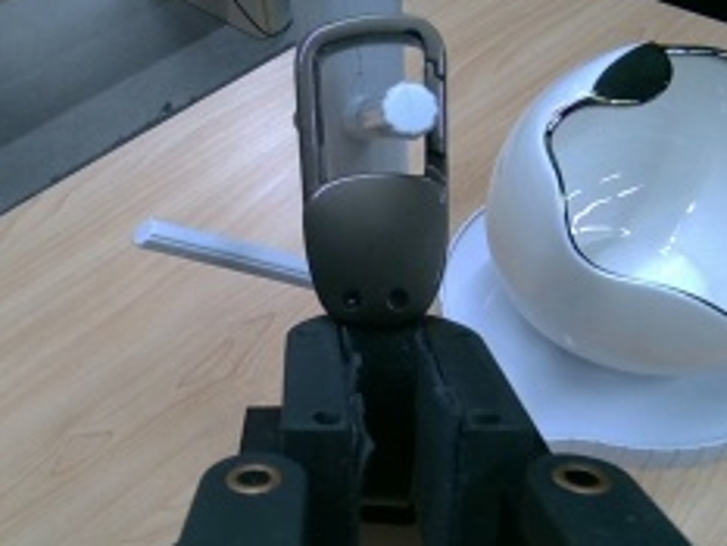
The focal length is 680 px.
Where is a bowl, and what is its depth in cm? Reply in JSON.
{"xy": [669, 191], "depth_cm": 31.0}
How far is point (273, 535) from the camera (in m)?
0.064
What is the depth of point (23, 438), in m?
0.320
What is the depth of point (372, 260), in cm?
11.0
